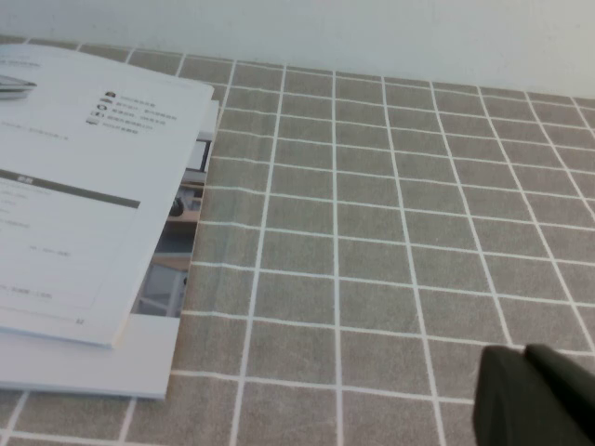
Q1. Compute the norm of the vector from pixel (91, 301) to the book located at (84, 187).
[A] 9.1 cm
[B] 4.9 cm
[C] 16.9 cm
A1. [A] 9.1 cm

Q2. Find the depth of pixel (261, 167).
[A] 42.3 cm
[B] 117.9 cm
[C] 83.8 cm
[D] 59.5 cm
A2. [A] 42.3 cm

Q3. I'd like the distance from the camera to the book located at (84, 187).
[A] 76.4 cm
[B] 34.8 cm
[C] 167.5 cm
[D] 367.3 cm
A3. [B] 34.8 cm

